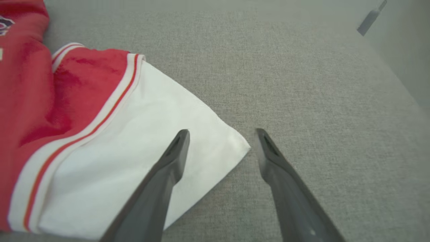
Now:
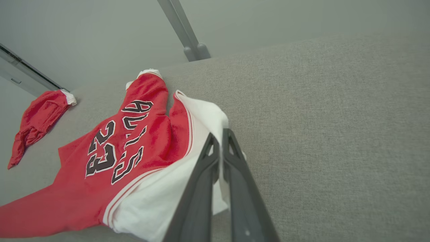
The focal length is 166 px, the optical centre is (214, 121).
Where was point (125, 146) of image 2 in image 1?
out of view
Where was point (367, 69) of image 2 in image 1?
[297, 25]
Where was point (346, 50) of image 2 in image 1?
[278, 9]
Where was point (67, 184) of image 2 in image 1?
out of view
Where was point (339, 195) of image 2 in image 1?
[278, 138]
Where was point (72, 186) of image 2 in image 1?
out of view
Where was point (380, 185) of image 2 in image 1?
[317, 124]
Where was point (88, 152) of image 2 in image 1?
out of view
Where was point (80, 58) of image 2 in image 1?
out of view
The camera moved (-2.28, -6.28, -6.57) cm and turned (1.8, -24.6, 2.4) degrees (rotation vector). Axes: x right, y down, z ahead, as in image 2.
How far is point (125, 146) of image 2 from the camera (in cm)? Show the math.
In image 1: out of view, so can't triangulate
Depth by eye ≈ 25.5 cm
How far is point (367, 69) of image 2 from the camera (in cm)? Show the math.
In image 1: (297, 25)
Lens distortion: too large to triangulate
Depth by eye ≈ 23.7 cm
